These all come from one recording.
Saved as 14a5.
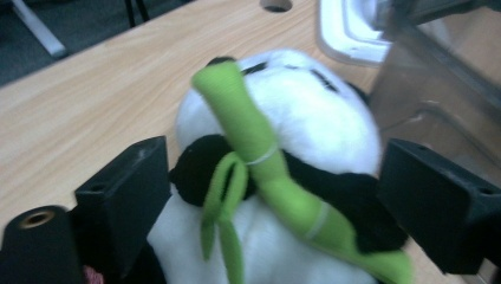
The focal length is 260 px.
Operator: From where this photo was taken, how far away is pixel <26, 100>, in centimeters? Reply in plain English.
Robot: Around 26.9 cm.
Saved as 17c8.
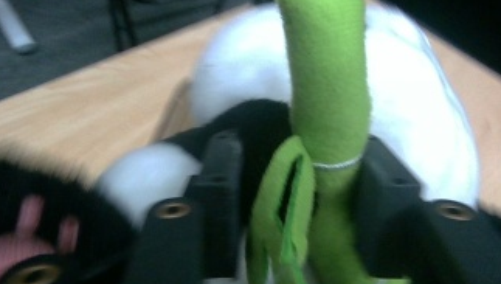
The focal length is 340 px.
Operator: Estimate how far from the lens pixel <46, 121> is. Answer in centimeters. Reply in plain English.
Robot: Close to 36.2 cm.
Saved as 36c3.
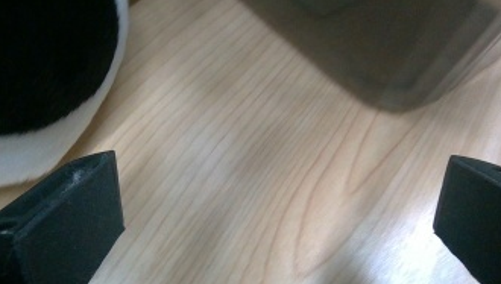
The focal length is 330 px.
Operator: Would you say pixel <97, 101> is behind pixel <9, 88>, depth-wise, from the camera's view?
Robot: yes
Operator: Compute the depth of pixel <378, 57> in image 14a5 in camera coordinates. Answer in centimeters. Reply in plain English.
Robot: Looks like 31.4 cm.
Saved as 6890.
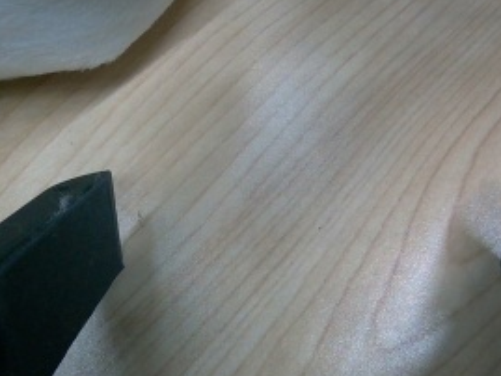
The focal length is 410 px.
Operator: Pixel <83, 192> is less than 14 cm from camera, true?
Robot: yes
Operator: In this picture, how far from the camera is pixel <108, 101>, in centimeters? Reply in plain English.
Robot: Looks like 11.8 cm.
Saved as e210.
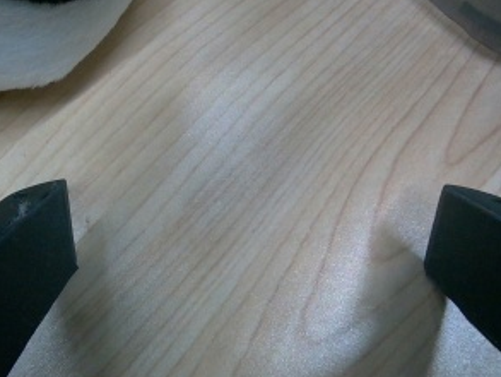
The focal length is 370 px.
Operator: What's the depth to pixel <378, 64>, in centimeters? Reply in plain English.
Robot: Its depth is about 13.0 cm.
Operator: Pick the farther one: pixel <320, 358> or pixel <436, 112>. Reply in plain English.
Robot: Probably pixel <436, 112>.
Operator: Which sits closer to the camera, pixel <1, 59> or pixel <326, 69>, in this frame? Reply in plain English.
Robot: Closer: pixel <1, 59>
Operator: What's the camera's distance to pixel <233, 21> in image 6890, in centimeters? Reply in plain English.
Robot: 12.8 cm, roughly.
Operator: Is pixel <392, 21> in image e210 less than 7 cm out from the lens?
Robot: no
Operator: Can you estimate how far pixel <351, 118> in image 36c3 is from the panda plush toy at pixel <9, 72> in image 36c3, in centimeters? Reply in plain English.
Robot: Roughly 13.0 cm.
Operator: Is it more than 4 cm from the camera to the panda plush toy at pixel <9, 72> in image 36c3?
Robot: yes
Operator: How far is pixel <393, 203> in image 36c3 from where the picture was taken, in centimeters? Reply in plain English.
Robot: Roughly 13.2 cm.
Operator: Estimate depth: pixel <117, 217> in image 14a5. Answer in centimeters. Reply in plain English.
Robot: Estimated at 6.5 cm.
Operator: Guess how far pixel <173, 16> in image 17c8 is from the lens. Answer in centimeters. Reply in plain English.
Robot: 144.9 cm from the camera.
